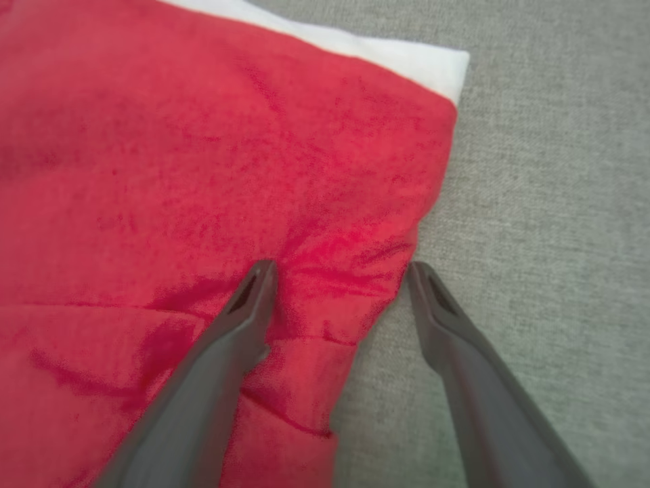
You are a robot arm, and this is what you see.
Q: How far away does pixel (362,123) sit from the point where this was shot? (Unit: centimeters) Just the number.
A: 11.1
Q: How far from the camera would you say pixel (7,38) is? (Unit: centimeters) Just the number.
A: 13.6
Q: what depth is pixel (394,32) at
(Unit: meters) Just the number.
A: 0.130
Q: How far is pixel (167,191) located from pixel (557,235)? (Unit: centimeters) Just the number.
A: 12.5
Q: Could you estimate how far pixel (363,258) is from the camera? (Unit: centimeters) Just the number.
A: 10.1
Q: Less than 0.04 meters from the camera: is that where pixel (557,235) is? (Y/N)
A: N.
